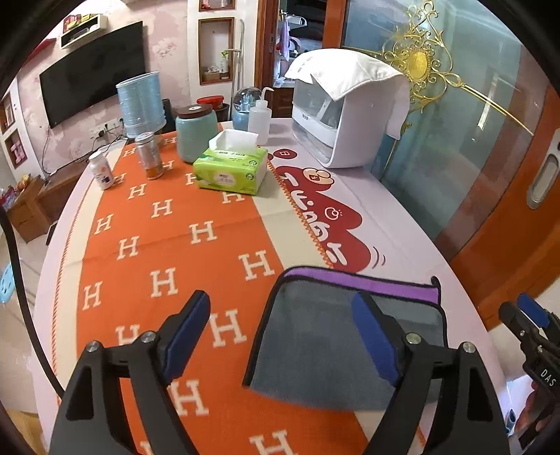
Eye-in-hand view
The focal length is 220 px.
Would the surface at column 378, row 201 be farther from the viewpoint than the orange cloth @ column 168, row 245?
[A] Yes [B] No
[A]
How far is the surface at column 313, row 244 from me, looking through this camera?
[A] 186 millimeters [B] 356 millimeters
[B]
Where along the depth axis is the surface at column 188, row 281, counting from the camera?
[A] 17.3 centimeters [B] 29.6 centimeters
[B]
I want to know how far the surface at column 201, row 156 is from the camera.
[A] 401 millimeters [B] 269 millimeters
[A]
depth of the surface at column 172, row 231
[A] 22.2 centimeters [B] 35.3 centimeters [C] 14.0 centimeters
[B]
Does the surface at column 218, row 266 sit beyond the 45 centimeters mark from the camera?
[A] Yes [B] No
[B]
